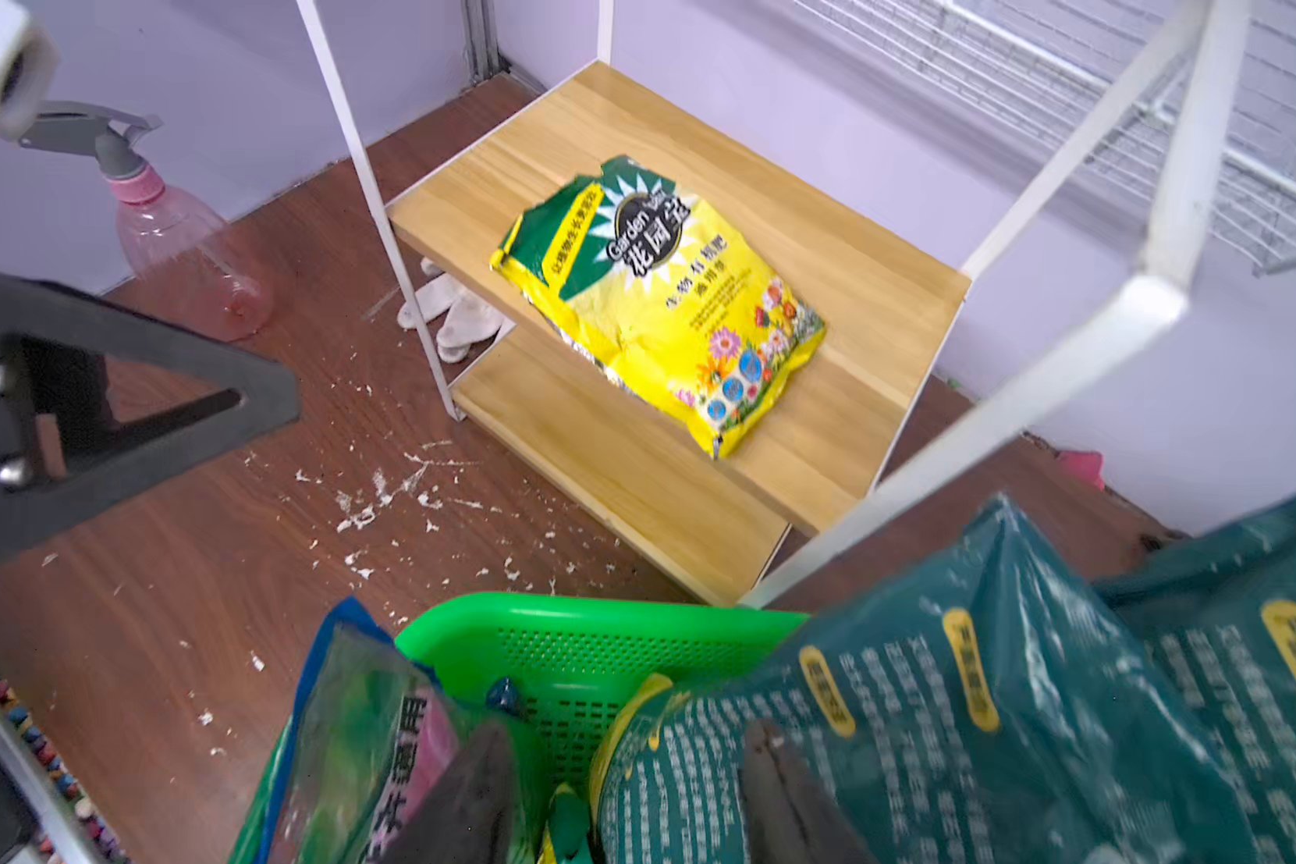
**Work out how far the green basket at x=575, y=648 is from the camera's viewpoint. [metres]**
About 0.339 metres

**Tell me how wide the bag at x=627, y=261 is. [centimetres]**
About 9.1 centimetres

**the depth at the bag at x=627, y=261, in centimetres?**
About 24.7 centimetres

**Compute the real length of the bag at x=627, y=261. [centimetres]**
About 13.5 centimetres

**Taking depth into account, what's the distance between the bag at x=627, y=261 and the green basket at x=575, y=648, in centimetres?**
About 22.4 centimetres

